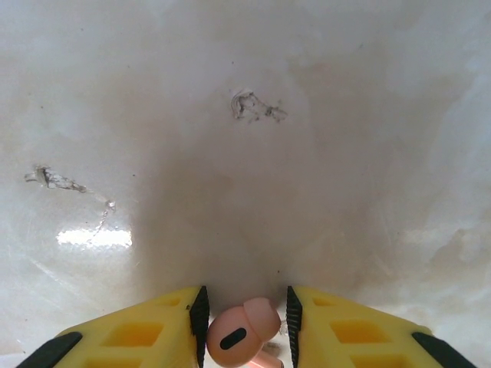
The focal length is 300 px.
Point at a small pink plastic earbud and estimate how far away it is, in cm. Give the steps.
Location: (239, 331)
Edge pixels: (210, 354), (275, 310)
Span in the image = sqrt((275 - 210)^2 + (354 - 310)^2) = 78 px
Actual span ≈ 2.2 cm
Depth = focal length * actual span / span in the image = 300 * 2.2 / 78 = 8.5 cm
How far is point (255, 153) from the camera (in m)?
0.077
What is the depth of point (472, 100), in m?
0.076
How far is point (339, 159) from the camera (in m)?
0.079
